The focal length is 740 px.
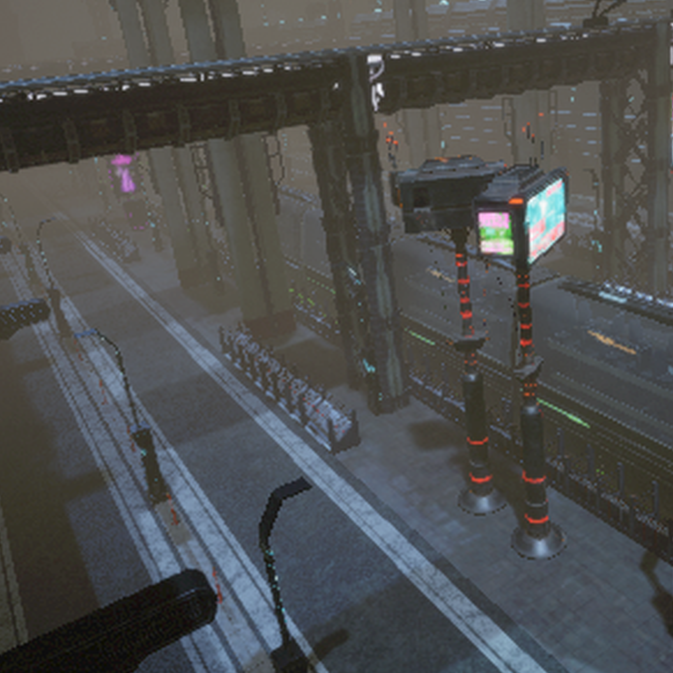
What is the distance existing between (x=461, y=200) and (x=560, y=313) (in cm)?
778

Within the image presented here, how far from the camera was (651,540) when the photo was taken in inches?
685

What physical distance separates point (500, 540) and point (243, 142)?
19.7m

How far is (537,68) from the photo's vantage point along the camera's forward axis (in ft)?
79.4

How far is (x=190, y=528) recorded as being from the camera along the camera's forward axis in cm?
2226

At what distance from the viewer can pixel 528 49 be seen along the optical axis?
23.7m

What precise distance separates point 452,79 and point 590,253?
17843 millimetres

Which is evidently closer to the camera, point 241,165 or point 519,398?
point 519,398

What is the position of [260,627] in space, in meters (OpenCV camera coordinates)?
(-1.56, 6.68, 18.09)

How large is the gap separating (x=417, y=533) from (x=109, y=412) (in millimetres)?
14689

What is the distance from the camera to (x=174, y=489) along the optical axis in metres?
24.3

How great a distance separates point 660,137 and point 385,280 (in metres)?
14.0

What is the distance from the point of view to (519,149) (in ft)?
122

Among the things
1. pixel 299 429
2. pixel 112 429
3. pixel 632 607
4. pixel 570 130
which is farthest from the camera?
pixel 570 130

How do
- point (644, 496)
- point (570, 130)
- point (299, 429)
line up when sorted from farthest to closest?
point (570, 130) > point (299, 429) > point (644, 496)

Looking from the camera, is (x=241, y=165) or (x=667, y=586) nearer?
(x=667, y=586)

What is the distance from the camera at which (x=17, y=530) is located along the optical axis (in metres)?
23.8

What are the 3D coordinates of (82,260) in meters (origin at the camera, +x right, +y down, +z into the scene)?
(-16.04, -5.17, 52.52)

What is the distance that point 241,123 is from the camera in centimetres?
2128

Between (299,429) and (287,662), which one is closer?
(287,662)

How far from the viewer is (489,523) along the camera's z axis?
19751 mm

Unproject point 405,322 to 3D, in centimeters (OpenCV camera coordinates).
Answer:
(291, -58, 2917)

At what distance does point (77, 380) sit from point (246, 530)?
1494 cm
